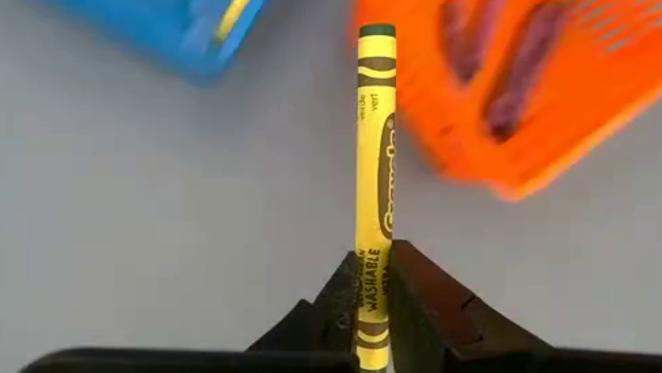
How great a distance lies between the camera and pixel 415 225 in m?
0.208

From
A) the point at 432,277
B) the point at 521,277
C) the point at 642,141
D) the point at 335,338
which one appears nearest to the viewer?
the point at 335,338

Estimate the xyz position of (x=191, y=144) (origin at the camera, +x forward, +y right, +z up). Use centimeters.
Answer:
(18.6, -6.0, 1.8)

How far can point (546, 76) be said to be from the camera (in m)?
0.235

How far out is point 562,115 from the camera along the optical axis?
0.216m

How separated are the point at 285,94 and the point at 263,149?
28 millimetres

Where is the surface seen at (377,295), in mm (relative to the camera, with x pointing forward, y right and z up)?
(89, 9, -22)

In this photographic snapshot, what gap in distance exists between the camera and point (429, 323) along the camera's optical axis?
0.065 m

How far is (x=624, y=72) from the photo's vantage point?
0.227 metres

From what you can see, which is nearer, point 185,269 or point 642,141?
point 185,269

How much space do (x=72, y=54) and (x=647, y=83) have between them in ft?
0.805

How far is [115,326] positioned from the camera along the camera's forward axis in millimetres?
168

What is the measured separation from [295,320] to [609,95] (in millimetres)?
203

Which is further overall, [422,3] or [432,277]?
[422,3]

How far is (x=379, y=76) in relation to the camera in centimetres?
9.8

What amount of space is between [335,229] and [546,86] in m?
0.138

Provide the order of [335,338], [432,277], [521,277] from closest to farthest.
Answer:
[335,338], [432,277], [521,277]

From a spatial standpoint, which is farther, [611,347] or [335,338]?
[611,347]

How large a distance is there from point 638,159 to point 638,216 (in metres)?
0.032

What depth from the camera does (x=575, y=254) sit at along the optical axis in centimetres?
23.1

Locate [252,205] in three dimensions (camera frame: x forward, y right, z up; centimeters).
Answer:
(18.9, -3.4, -0.8)

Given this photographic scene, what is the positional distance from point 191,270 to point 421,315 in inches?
5.22

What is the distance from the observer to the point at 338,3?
213mm
